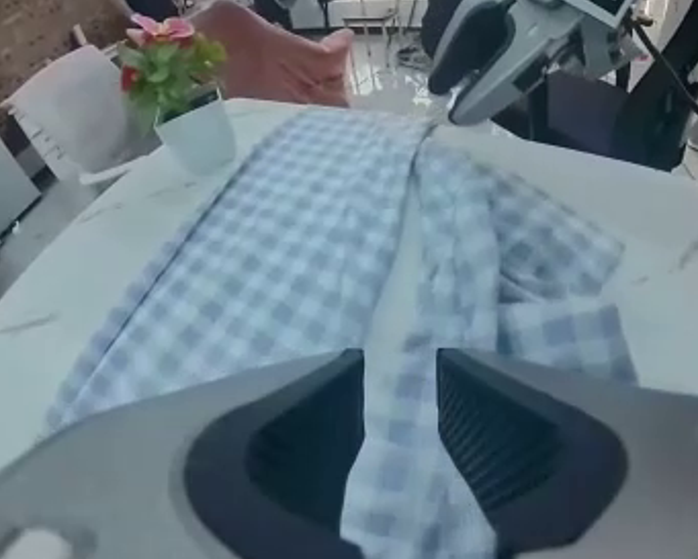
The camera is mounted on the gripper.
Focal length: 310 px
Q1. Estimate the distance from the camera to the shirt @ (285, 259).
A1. 21.2 centimetres.

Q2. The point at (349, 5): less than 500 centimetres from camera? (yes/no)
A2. Yes.

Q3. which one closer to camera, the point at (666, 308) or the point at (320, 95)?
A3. The point at (666, 308).

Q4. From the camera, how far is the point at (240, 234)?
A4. 23.6 centimetres.

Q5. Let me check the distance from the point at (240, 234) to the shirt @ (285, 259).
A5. 5.1 centimetres.

